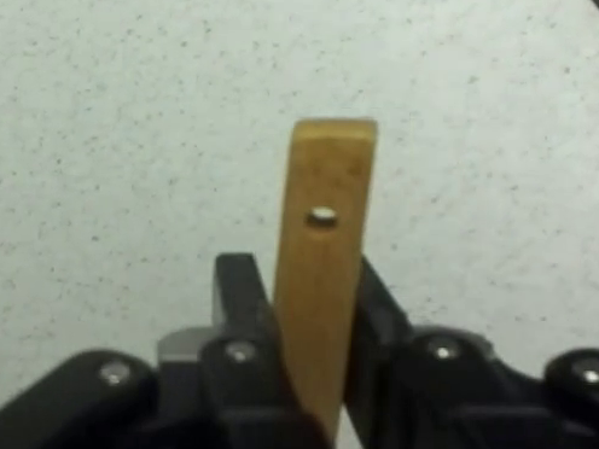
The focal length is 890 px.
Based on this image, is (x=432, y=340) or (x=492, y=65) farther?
(x=492, y=65)

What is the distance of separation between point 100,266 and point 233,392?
21.7 centimetres

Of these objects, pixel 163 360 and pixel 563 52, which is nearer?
pixel 163 360

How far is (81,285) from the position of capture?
326 mm

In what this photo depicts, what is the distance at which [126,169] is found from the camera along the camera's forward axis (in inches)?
12.81

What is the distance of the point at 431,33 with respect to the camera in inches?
12.55

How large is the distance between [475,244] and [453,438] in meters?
0.21

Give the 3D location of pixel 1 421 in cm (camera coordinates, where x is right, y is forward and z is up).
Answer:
(-3.7, 10.6, -2.5)

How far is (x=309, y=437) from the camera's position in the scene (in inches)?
4.05

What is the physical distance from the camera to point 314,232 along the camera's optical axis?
0.14 metres

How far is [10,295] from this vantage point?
32.8 cm

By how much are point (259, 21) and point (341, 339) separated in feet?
0.66

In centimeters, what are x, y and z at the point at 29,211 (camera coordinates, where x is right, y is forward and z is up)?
(-10.3, 32.8, 0.5)

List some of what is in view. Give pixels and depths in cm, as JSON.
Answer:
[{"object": "spatula", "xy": [321, 275], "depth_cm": 14.3}]

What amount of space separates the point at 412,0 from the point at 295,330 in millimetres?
202

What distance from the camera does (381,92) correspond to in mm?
319

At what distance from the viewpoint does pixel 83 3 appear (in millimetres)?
328
